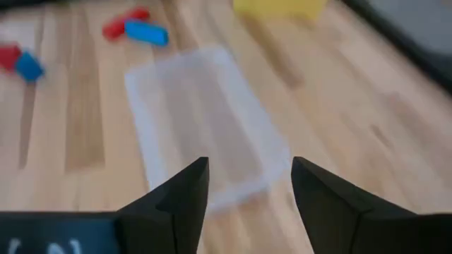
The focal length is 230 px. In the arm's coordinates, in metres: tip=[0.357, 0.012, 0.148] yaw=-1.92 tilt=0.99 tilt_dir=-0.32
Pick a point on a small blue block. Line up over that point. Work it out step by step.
Small blue block: pixel (148, 32)
Spot straight below the gripper: (244, 235)
Error right in the image ≈ -0.158 m
Error up in the image ≈ 0.322 m
Image right, in the arm's axes = (cos(yaw), sin(yaw)) = (cos(-1.92), sin(-1.92)) = (-0.342, -0.940)
Image up, in the arm's axes = (-sin(yaw), cos(yaw)) = (0.940, -0.342)
Move = error right * image right + error up * image up = -0.158 * (-0.342, -0.940) + 0.322 * (0.940, -0.342) = (0.357, 0.038) m
Target = tip + move = (0.357, 0.012) + (0.357, 0.038) = (0.714, 0.050) m
Distance to move = sqrt(0.357^2 + 0.038^2) = 0.359 m
Already lined up (within 0.02 m)? 0.359 >= 0.02, so no
